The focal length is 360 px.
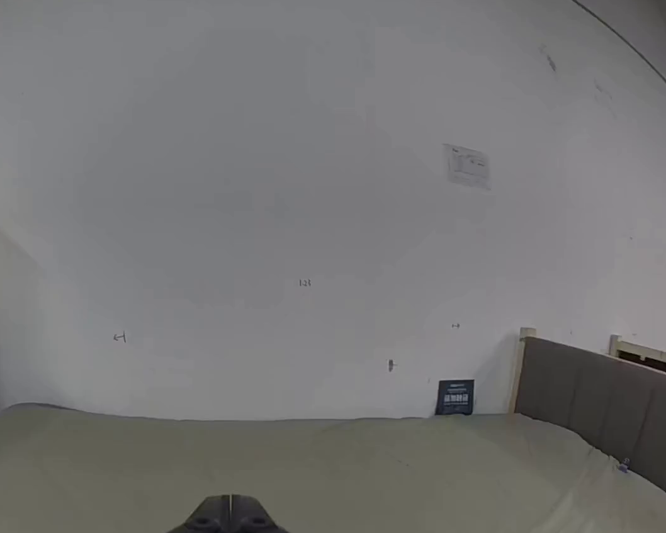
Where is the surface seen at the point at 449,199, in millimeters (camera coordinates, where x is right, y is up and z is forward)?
(465, 273, 1393)

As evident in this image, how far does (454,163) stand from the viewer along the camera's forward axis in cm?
141.2

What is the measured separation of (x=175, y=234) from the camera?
3.698ft

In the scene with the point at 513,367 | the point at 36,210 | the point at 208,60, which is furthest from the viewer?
the point at 513,367

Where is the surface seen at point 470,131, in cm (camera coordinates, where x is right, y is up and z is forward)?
(60.5, 58.8, 144.8)

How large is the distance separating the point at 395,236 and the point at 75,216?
1151mm

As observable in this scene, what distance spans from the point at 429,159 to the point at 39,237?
4.913 feet

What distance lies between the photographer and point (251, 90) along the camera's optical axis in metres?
1.226

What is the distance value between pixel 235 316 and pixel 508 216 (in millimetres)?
1204

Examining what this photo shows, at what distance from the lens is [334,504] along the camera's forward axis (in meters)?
0.622

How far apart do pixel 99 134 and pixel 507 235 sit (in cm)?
163.7

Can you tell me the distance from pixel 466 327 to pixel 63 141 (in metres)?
1.700

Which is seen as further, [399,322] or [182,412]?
[399,322]

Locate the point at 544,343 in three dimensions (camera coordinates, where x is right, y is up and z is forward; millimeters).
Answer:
(837, -242, 1250)

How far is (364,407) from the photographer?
1.252m

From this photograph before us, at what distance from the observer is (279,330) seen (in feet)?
3.910

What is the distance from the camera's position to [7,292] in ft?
3.098

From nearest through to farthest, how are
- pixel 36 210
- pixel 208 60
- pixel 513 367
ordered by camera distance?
1. pixel 36 210
2. pixel 208 60
3. pixel 513 367

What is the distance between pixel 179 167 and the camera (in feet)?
3.761

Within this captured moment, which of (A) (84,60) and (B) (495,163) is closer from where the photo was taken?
(A) (84,60)

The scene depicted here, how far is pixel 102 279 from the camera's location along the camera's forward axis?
105.0cm

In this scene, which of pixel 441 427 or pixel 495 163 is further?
pixel 495 163

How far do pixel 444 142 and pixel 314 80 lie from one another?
55.3 centimetres
